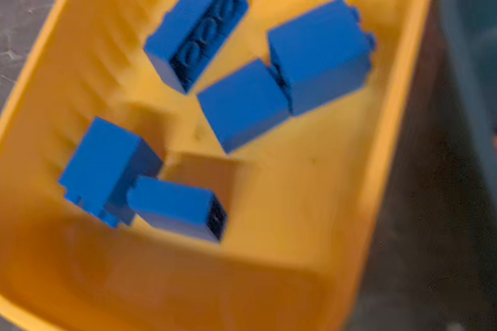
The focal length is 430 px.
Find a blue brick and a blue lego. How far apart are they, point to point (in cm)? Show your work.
Blue brick: at (243, 103), depth ≈ 21.8 cm
Blue lego: at (112, 159), depth ≈ 21.2 cm
Gap across the image ≈ 7.1 cm
Depth gap = 21.8 - 21.2 = 0.6 cm
Distance = √(gap across the image² + depth gap²) = √(7.1² + 0.6²) = 7.1 cm
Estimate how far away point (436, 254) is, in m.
0.19
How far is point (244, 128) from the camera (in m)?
0.21
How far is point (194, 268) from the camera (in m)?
0.21
